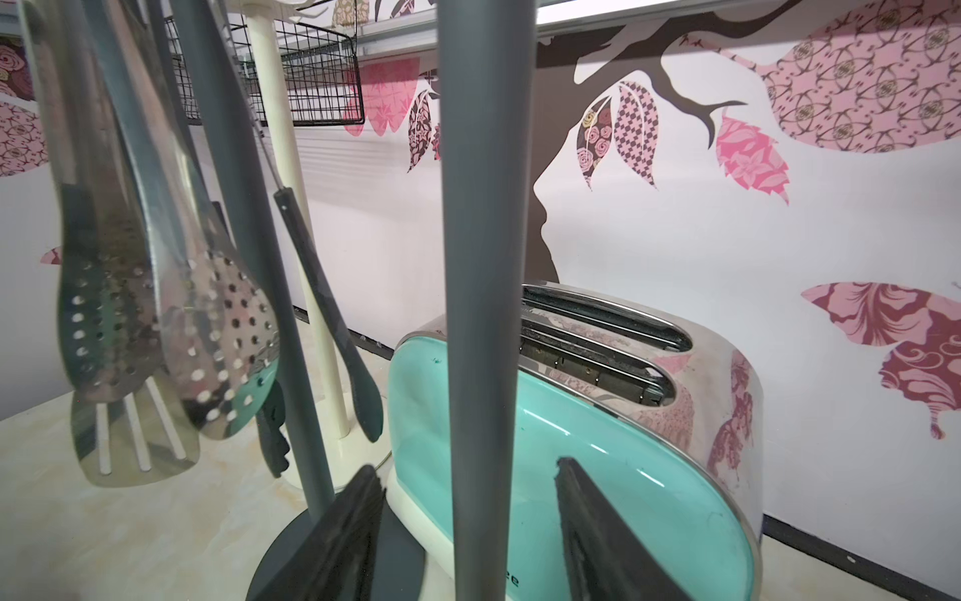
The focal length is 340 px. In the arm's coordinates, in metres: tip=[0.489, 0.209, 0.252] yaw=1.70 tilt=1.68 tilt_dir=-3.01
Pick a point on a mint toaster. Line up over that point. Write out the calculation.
Mint toaster: pixel (675, 472)
Going straight down, the gripper lands at: (470, 481)
Gap right in the picture ≈ 0.094 m
Gap up in the picture ≈ 0.045 m
Picture right, in the arm's axes = (cos(yaw), sin(yaw)) = (cos(1.70), sin(1.70)) = (-0.129, 0.992)
Picture up, in the arm's axes = (-sin(yaw), cos(yaw)) = (-0.992, -0.129)
Move = gap right × picture right + gap up × picture up = 0.094 × (-0.129, 0.992) + 0.045 × (-0.992, -0.129) = (-0.057, 0.087) m
Goal = tip + move = (0.489, 0.209) + (-0.057, 0.087) = (0.432, 0.296) m
Distance to move = √((-0.057)² + 0.087²) = 0.104 m
Lined up to begin with (within 0.02 m)? 0.104 ≥ 0.02, so no
